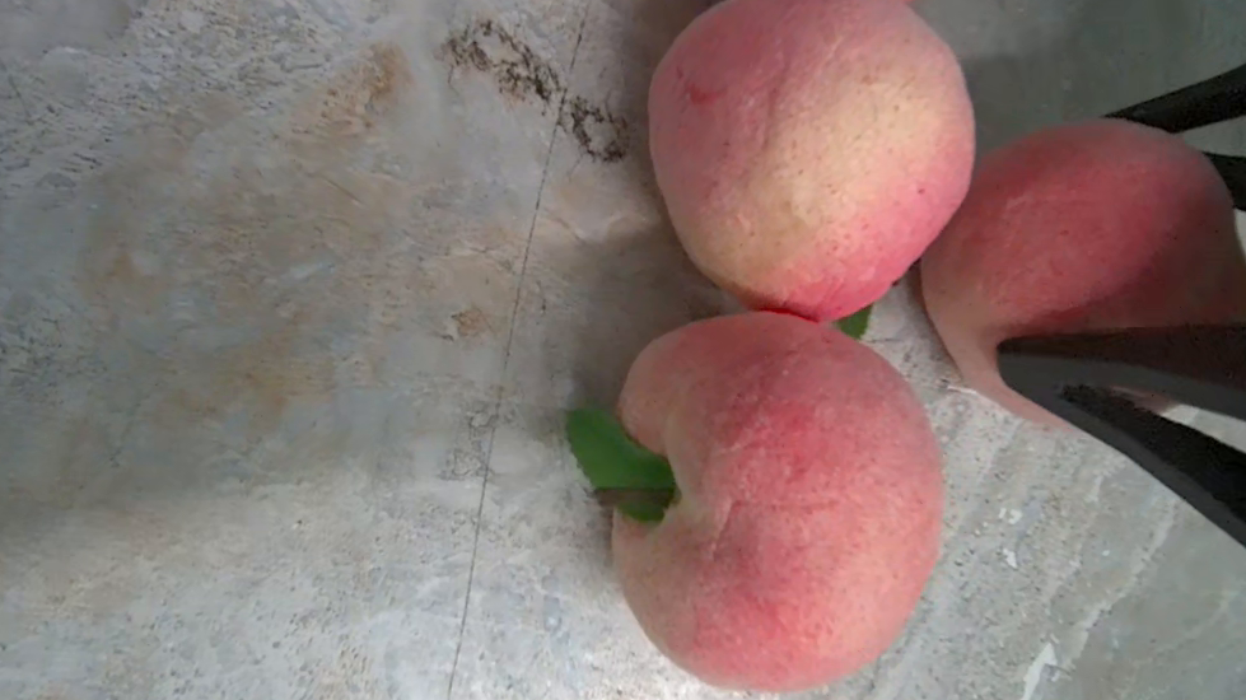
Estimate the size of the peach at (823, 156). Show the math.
Real size ~ 7.3 cm
Edges: (691, 25), (920, 253)
Size in the image = sqrt((920 - 691)**2 + (253 - 25)**2) = 323 px
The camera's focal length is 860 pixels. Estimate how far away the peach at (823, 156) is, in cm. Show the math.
Distance = focal length * real size / size in the image = 860 * 7.3 / 323 = 19.4 cm
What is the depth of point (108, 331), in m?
0.195
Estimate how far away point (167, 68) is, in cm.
20.3
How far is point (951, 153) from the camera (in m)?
0.190
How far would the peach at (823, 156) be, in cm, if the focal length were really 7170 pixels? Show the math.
Distance = focal length * real size / size in the image = 7170 * 7.3 / 323 = 162.0 cm
